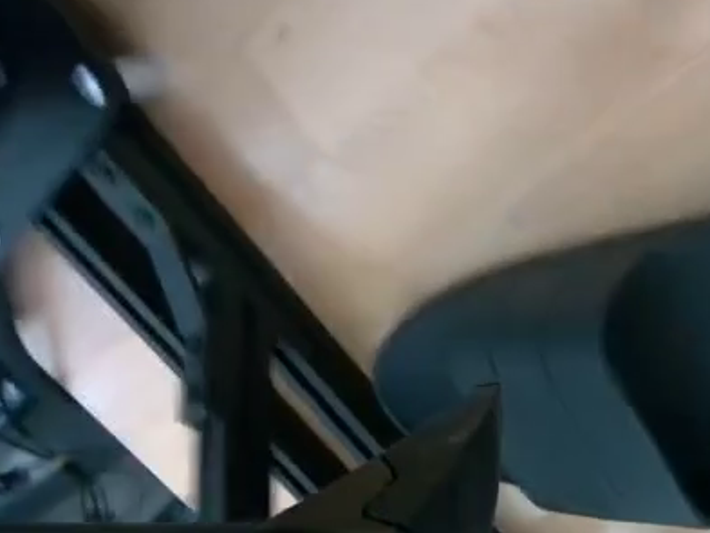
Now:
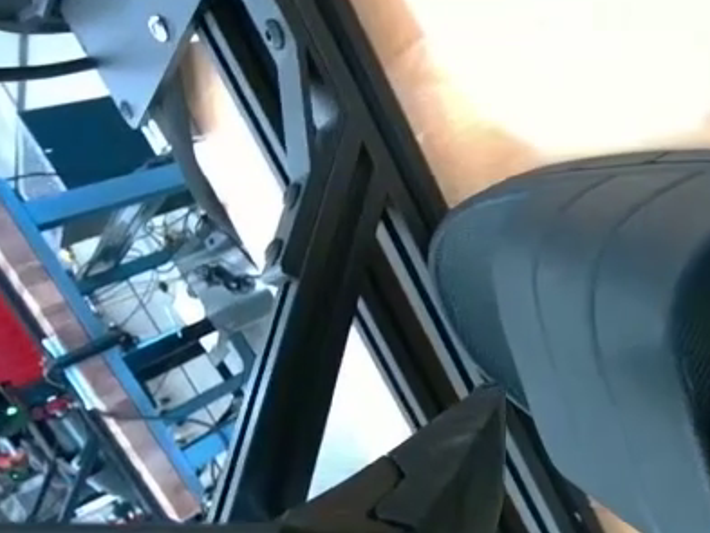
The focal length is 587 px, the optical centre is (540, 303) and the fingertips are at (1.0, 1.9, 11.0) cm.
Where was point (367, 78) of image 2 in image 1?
[237, 241]
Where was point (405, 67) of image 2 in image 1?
[265, 227]
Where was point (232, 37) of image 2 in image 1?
[83, 226]
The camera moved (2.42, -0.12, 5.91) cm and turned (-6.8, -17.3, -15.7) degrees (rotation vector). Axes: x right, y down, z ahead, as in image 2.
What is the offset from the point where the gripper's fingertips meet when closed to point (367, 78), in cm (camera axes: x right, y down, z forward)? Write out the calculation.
In image 1: (237, 241)
Lens distortion: small
Without the rotation = (237, 241) rotated by (6.8, 17.3, 15.7) degrees = (464, 127)
Shift in x = 464 - 367 = 97 px
Pixels from centre = 464 - 540 = -76 px
Depth = (focal length * move right - pixels from centre * move ahead) / shift = (587 * 2.42 - (-76) * 5.91) / 97 = (1420.54 - (-449.16)) / 97 = 1869.7 / 97 = 19.3 cm
Right of the camera = (x - centre x) * depth / focal length = (367 - 540) * 19.3 / 587 = -5.7 cm
Down from the camera = (y - centre y) * depth / focal length = (78 - 303) * 19.3 / 587 = -7.4 cm
From the fingertips = (right, down, depth) - fingertips = (-5.7, -7.4, 19.3) - (1.0, 1.9, 11.0) = (-6.7, -9.3, 8.3) cm
Is that point where the fingertips would close? no
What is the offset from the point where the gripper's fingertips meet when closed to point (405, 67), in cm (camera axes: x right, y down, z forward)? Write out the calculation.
In image 1: (265, 227)
Lens distortion: small
Without the rotation = (265, 227) rotated by (6.8, 17.3, 15.7) degrees = (491, 119)
Shift in x = 491 - 405 = 86 px
Pixels from centre = 491 - 540 = -49 px
Depth = (focal length * move right - pixels from centre * move ahead) / shift = (587 * 2.42 - (-49) * 5.91) / 86 = (1420.54 - (-289.59)) / 86 = 1710.13 / 86 = 19.9 cm
Right of the camera = (x - centre x) * depth / focal length = (405 - 540) * 19.9 / 587 = -4.6 cm
Down from the camera = (y - centre y) * depth / focal length = (67 - 303) * 19.9 / 587 = -8.0 cm
From the fingertips = (right, down, depth) - fingertips = (-4.6, -8.0, 19.9) - (1.0, 1.9, 11.0) = (-5.6, -9.9, 8.9) cm
Is that point where the fingertips would close? no
